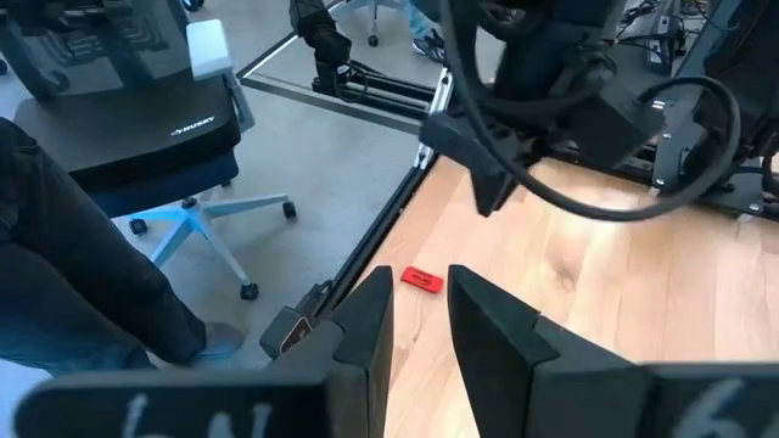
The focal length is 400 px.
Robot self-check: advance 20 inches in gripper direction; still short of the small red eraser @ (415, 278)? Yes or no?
no
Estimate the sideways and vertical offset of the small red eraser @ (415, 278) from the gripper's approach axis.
right: 0.8 inches, down: 7.2 inches
